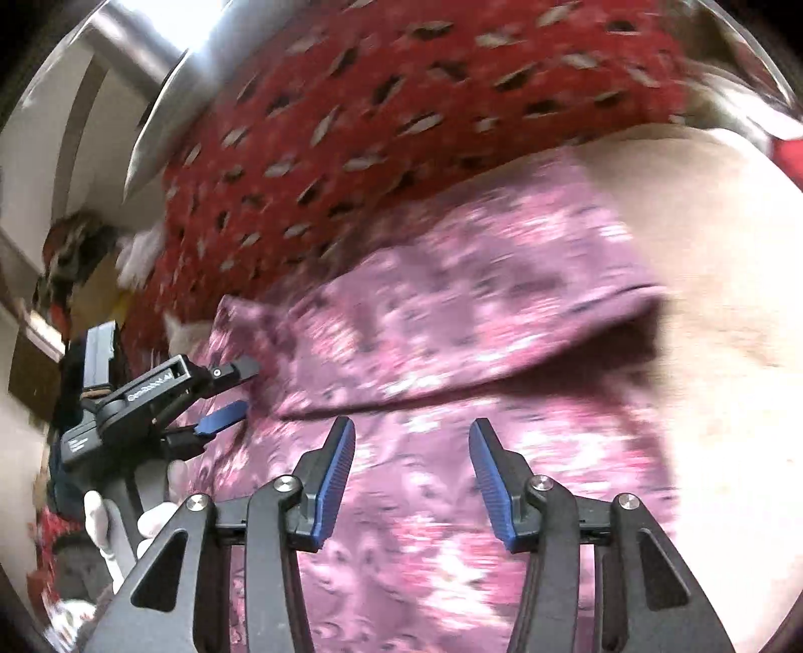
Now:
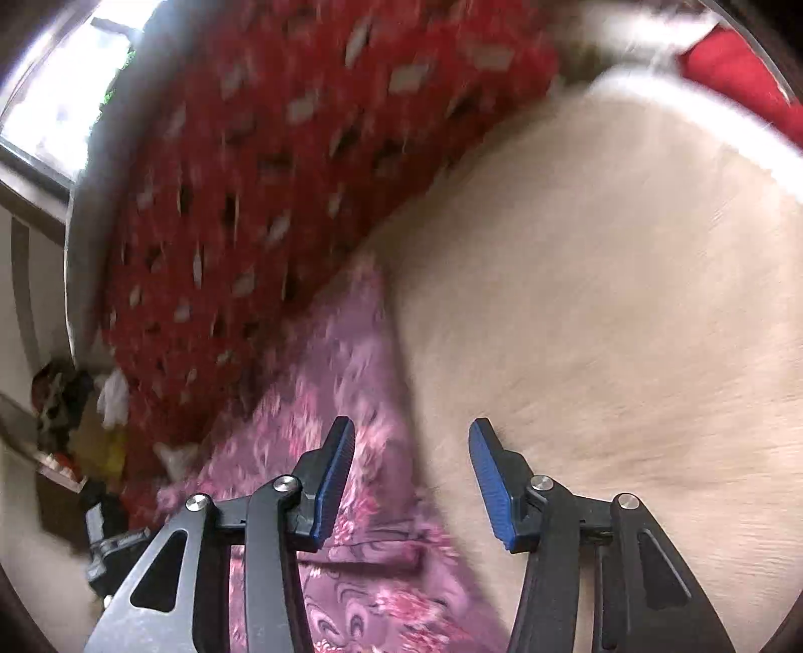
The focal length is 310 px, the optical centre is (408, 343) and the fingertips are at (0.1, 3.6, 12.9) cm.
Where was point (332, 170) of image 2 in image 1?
[493, 98]
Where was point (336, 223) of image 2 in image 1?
[477, 141]
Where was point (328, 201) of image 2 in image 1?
[479, 120]
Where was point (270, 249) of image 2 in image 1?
[407, 137]
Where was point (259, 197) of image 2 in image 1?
[420, 89]
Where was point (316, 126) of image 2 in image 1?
[497, 58]
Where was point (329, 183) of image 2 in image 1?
[487, 106]
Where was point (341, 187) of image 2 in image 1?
[493, 114]
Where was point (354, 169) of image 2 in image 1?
[510, 106]
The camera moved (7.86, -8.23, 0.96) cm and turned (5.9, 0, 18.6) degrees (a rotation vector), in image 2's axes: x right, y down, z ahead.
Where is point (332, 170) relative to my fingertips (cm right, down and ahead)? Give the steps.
Same point in image 1: (493, 98)
Lens distortion: too large to triangulate
Estimated depth ~ 25.0 cm
Right of the camera ~ -7.0 cm
Down from the camera ~ -16.1 cm
From the fingertips = (right, down, depth) - fingertips = (-7.0, -16.1, 25.0) - (0.1, 3.6, 12.9) = (-7.1, -19.7, 12.1) cm
Between the fingers? no
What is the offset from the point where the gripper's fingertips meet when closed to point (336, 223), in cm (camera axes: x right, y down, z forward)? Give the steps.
Same point in image 1: (477, 141)
Lens distortion: too large to triangulate
Estimated depth ~ 29.3 cm
Right of the camera ~ -7.3 cm
Down from the camera ~ -12.2 cm
From the fingertips = (right, down, depth) - fingertips = (-7.3, -12.2, 29.3) - (0.1, 3.6, 12.9) = (-7.4, -15.8, 16.4) cm
Between the fingers? no
